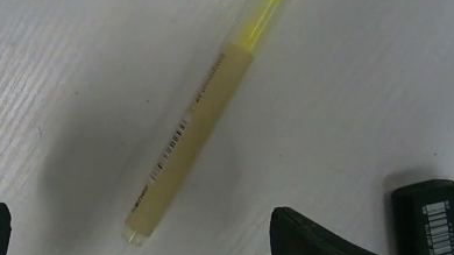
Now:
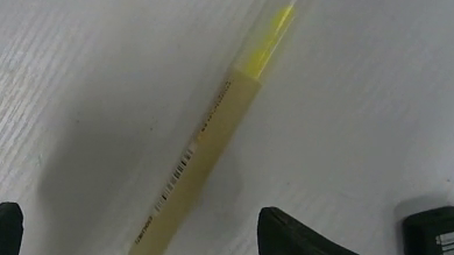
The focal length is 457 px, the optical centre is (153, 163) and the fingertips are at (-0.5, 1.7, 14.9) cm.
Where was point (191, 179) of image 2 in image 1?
[186, 148]
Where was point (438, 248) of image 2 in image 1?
[424, 218]
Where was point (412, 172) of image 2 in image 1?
[400, 146]
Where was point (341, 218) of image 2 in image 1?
[332, 191]
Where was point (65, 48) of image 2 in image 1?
[66, 22]
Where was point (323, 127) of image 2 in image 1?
[314, 100]
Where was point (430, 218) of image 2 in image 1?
[417, 189]
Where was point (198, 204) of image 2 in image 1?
[194, 173]
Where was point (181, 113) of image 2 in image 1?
[176, 85]
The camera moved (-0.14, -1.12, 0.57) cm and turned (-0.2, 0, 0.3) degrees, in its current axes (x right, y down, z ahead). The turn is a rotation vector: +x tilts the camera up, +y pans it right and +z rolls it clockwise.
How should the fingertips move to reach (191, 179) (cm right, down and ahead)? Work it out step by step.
Match in image 1: (186, 148)
Lens distortion: small
With the camera's turn undone = (186, 148) rotated by (0.2, 0, -0.3) degrees = (186, 146)
Shift in y = 146 - 179 = -33 px
Pixels from centre = 146 - 163 = -17 px
Depth = (focal length * move down - pixels from centre * move ahead) / shift = (457 * (-1.12) - (-17) * 0.57) / (-33) = (-511.84 - (-9.69)) / (-33) = -502.15 / (-33) = 15.2 cm
Right of the camera = (x - centre x) * depth / focal length = (191 - 153) * 15.2 / 457 = 1.3 cm
Down from the camera = (y - centre y) * depth / focal length = (179 - 163) * 15.2 / 457 = 0.5 cm
From the fingertips = (right, down, depth) - fingertips = (1.3, 0.5, 15.2) - (-0.5, 1.7, 14.9) = (1.8, -1.2, 0.3) cm
Would closing now pinch that exact spot? maybe
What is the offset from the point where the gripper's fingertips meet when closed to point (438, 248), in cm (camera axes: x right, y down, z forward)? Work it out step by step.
Match in image 1: (424, 218)
Lens distortion: small
With the camera's turn undone = (424, 218) rotated by (0.2, 0, -0.3) degrees = (424, 215)
Shift in y = 215 - 248 = -33 px
Pixels from centre = 215 - 163 = 52 px
Depth = (focal length * move down - pixels from centre * move ahead) / shift = (457 * (-1.12) - 52 * 0.57) / (-33) = (-511.84 - 29.64) / (-33) = -541.48 / (-33) = 16.4 cm
Right of the camera ~ 10.4 cm
Down from the camera ~ 3.1 cm
From the fingertips = (right, down, depth) - fingertips = (10.4, 3.1, 16.4) - (-0.5, 1.7, 14.9) = (10.9, 1.4, 1.5) cm
Would closing now pinch that exact spot? no
